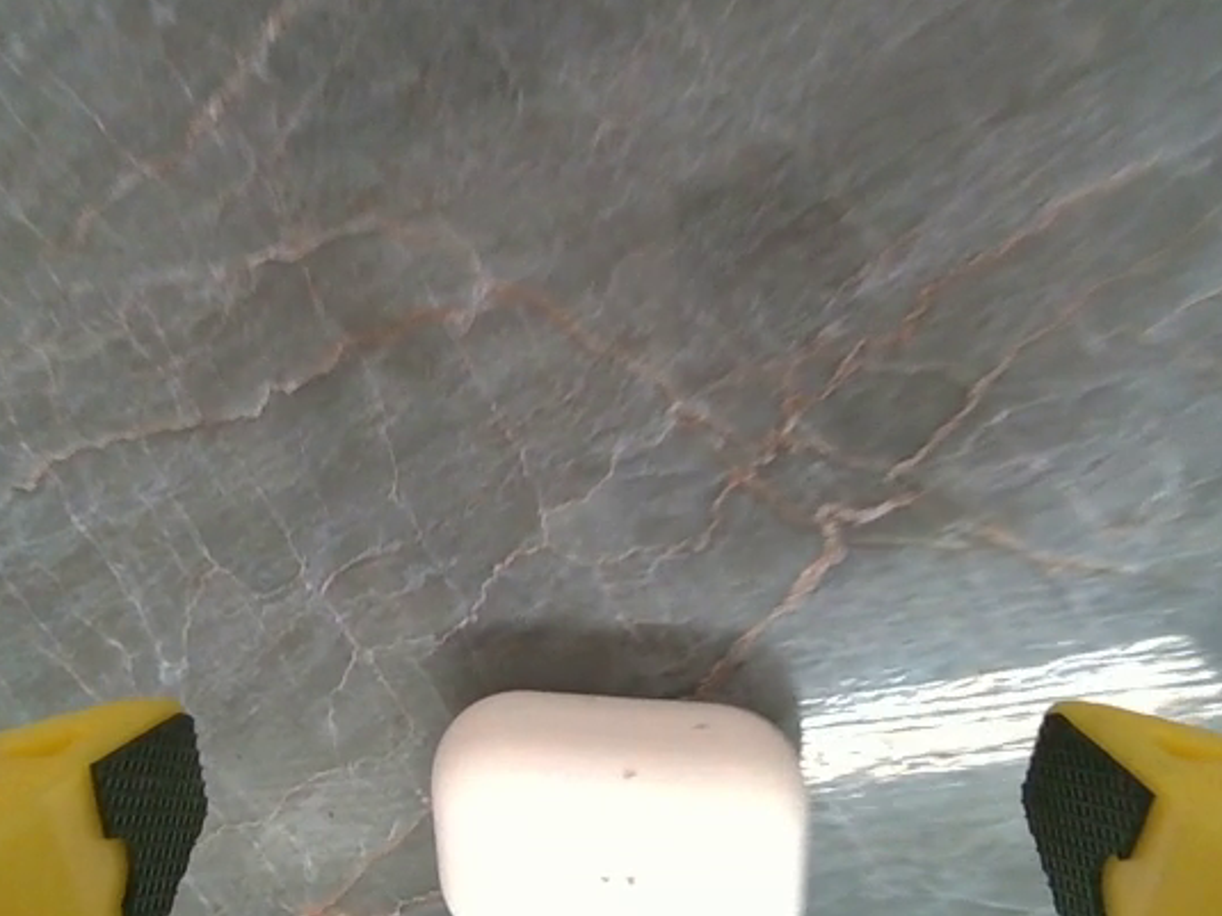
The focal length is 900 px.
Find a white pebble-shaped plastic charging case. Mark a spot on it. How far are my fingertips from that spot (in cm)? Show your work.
Where the fingertips would meet: at (613, 741), depth ≈ 9.3 cm
White pebble-shaped plastic charging case: at (613, 830), depth ≈ 13.5 cm
Forward = object depth − fingertip depth = 13.5 − 9.3 = 4.2 cm
Right of the fingertips ≈ 0.0 cm
Down from the fingertips ≈ 2.9 cm
Distance = √(forward² + right² + down²) = √(4.2² + 0.0² + 2.9²) = 5.1 cm
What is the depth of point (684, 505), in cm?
14.3
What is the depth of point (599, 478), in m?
0.14
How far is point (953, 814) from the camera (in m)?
0.14
